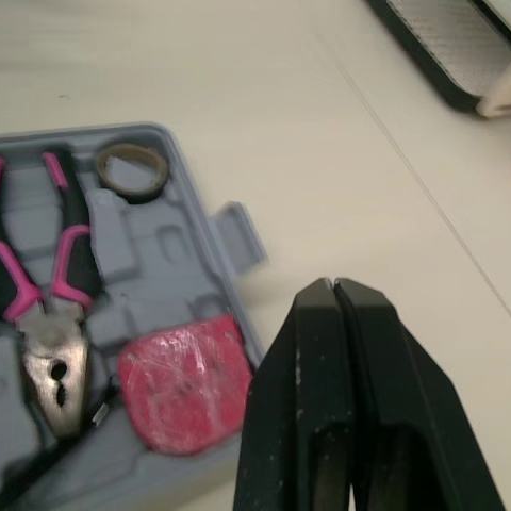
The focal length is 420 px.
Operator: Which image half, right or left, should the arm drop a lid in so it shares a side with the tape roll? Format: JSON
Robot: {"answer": "left"}
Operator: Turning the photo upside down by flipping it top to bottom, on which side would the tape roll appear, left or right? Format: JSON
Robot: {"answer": "left"}
